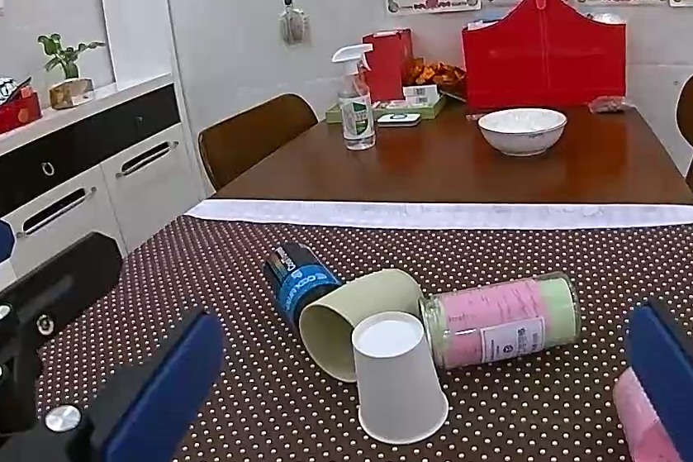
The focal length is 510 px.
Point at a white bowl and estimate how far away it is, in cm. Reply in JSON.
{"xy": [520, 131], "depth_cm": 89.0}
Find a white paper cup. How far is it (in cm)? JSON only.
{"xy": [401, 400], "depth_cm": 34.2}
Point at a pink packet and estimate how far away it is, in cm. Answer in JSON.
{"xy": [653, 452], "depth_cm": 28.0}
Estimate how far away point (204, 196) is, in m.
1.844
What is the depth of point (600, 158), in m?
0.882
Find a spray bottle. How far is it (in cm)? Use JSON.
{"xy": [355, 97], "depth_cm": 104.5}
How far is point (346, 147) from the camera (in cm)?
109.2
